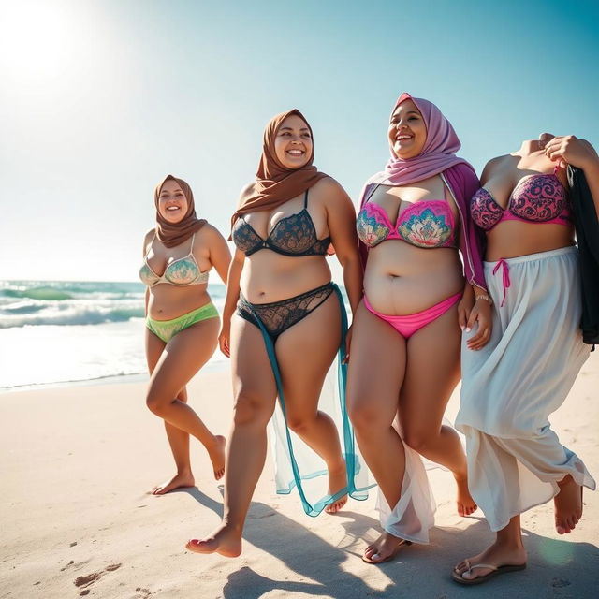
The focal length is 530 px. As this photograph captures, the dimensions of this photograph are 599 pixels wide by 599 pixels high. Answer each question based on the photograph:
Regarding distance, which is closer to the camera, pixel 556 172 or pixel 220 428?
pixel 556 172

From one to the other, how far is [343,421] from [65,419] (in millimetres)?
3858

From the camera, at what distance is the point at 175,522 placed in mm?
3463

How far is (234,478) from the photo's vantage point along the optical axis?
281cm

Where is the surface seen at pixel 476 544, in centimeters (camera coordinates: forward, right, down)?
(295, 99, 137)

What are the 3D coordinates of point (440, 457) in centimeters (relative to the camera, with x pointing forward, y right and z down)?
(299, 80, 89)

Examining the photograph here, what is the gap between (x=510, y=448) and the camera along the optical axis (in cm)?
253

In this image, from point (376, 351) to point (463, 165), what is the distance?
1.19 metres

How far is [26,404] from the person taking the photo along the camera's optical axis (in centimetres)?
650

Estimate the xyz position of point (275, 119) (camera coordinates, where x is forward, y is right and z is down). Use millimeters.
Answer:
(3414, -154, -1164)

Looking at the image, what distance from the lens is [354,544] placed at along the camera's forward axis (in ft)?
10.1

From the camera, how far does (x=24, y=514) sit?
11.8 ft

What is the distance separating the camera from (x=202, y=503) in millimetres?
3816

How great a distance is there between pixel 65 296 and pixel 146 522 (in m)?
27.7

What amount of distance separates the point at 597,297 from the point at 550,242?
13.4 inches

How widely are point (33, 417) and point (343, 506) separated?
3993 millimetres

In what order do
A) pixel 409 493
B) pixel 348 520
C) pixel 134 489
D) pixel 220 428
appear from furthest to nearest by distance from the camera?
pixel 220 428 > pixel 134 489 > pixel 348 520 > pixel 409 493

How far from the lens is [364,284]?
311 centimetres

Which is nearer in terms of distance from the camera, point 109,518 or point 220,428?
point 109,518

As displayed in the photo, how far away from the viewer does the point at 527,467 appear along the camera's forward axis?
2555mm

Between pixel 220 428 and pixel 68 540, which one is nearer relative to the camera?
pixel 68 540

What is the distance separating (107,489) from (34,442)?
1.56 metres

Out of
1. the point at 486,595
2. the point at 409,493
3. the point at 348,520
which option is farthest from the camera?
the point at 348,520
